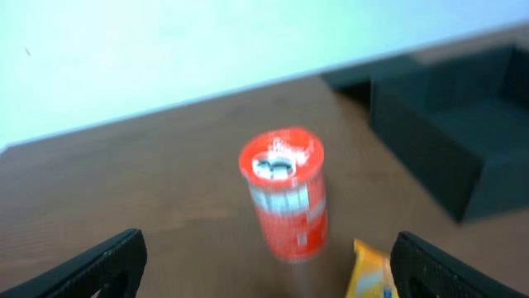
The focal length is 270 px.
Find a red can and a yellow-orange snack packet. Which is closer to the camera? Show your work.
Red can: at (282, 156), depth: about 22.6 cm
Yellow-orange snack packet: at (372, 285), depth: about 20.1 cm
Compare the depths: 20.1 < 22.6
Closer: yellow-orange snack packet
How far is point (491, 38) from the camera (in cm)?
58.1
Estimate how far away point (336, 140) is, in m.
0.395
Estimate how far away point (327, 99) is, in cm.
49.7
